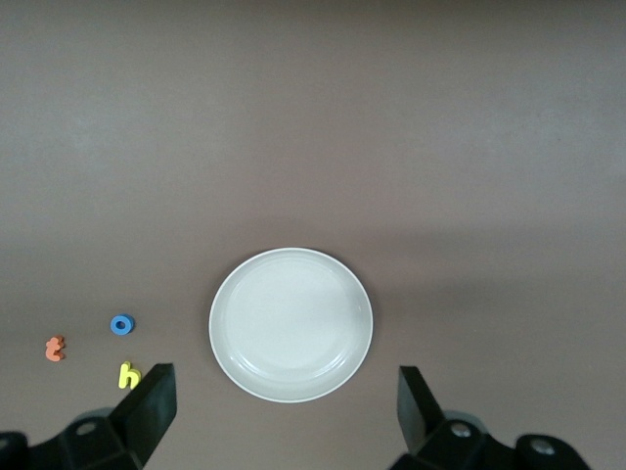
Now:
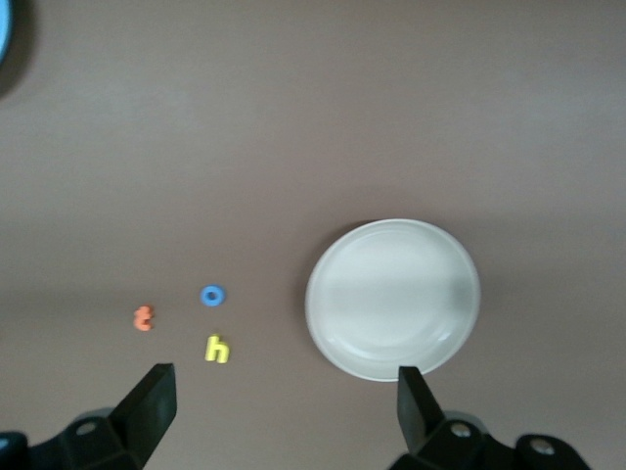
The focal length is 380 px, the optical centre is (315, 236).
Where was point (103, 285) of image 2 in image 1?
[13, 318]
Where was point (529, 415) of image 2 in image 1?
hidden
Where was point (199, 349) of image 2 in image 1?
[111, 376]
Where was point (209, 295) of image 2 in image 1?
[118, 324]
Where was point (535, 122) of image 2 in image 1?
[417, 154]
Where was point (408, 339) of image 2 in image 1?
[313, 360]
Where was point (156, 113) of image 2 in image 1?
[60, 154]
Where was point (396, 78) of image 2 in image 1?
[284, 117]
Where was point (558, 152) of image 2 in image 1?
[440, 180]
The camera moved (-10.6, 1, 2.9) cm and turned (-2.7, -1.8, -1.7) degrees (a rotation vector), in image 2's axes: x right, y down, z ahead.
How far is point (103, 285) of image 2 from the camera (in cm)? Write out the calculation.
Match in image 1: (13, 318)
Lens distortion: small
With the camera's turn undone = (13, 318) rotated by (2.7, 1.8, 1.7) degrees = (32, 289)
Parallax in x = 32 - 103 = -71 px
Pixels from centre = 32 - 315 = -283 px
Depth = (focal length * move right - pixels from centre * move ahead) / parallax = (380 * (-10.6) - (-283) * 2.9) / (-71) = (-4028 - (-820.7)) / (-71) = -3207.3 / (-71) = 45.2 cm
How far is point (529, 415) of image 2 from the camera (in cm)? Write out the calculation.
Match in image 1: hidden, so can't triangulate
Depth ≈ 49.8 cm
